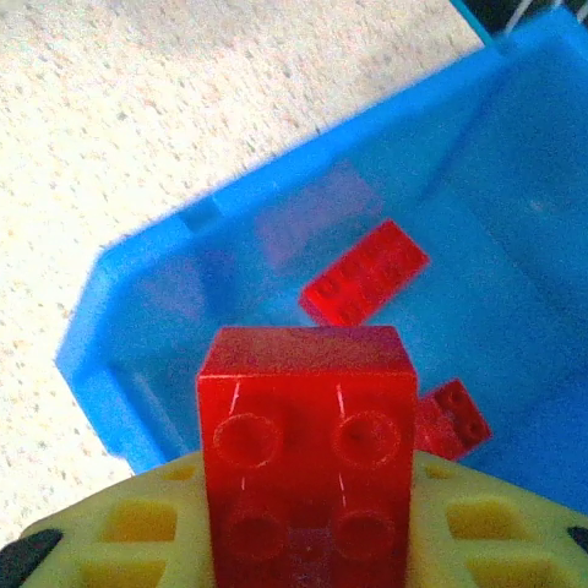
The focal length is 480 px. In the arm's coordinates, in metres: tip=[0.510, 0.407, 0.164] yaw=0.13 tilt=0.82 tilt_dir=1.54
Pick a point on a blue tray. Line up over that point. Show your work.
Blue tray: pixel (529, 165)
Where the gripper would land: (311, 477)
Offset right in the picture ≈ 0.122 m
Offset up in the picture ≈ 0.139 m
Picture right, in the arm's axes = (cos(yaw), sin(yaw)) = (cos(0.13), sin(0.13)) = (0.992, 0.130)
Picture up, in the arm's axes = (-sin(yaw), cos(yaw)) = (-0.130, 0.992)
Move = offset right * picture right + offset up * picture up = 0.122 * (0.992, 0.130) + 0.139 * (-0.130, 0.992) = (0.103, 0.154) m
New position = tip + move = (0.510, 0.407) + (0.103, 0.154) = (0.613, 0.561) m
Distance to move = sqrt(0.103^2 + 0.154^2) = 0.185 m
Lined up to begin with (within 0.02 m)? 0.185 >= 0.02, so no
